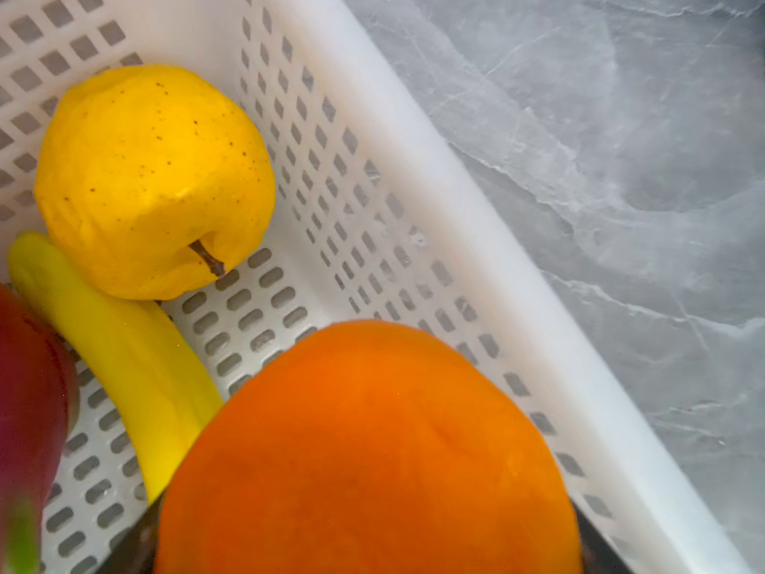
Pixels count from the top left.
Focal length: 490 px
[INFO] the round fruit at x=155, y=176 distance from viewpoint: 14.2 centimeters
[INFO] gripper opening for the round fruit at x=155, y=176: 6.7 centimeters
